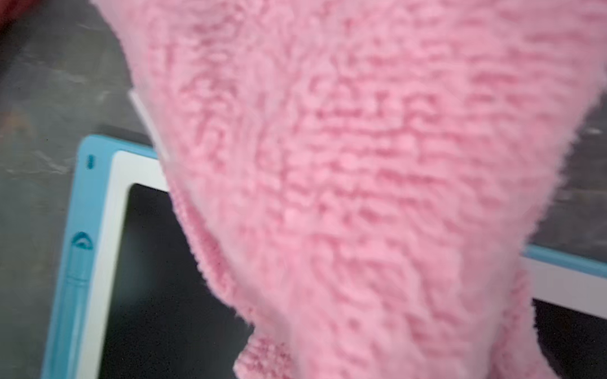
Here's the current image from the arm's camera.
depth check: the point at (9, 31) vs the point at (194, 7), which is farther The more distant is the point at (9, 31).
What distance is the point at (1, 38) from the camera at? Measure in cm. The depth is 17.8 centimetres.
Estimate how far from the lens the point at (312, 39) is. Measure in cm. Roughly 6.0 centimetres from the viewpoint.
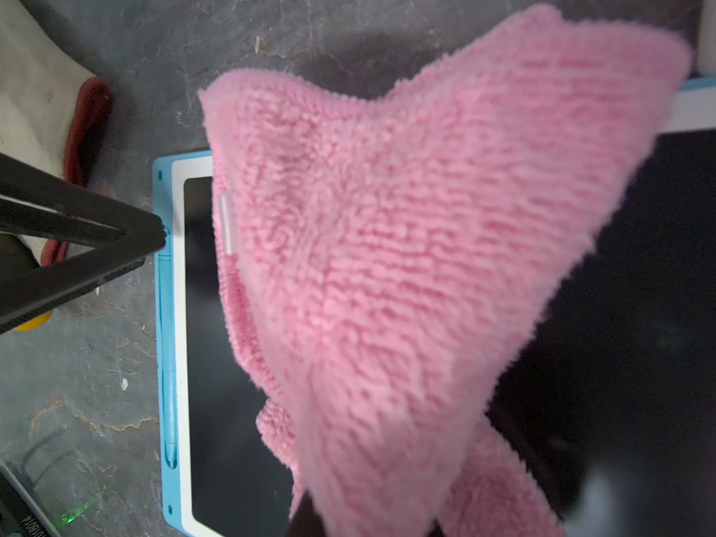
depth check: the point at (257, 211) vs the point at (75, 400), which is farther The more distant is the point at (75, 400).
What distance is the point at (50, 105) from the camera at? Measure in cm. The depth is 15.4 centimetres.
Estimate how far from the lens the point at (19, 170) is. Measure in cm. Roughly 8.3 centimetres from the viewpoint.
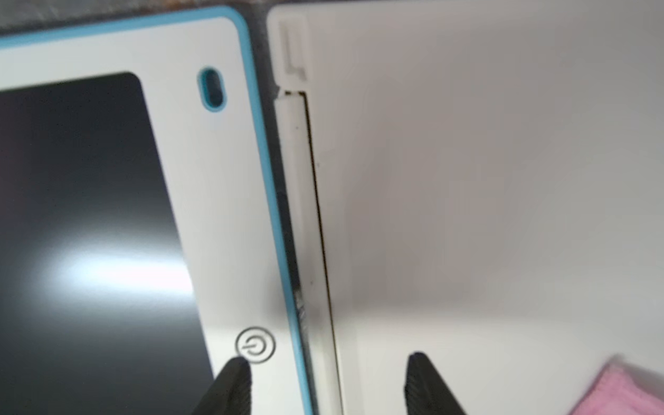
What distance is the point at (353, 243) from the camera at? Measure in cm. The depth is 10.8 centimetres.
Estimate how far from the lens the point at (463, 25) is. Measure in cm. Roughly 9.2 centimetres from the viewpoint.
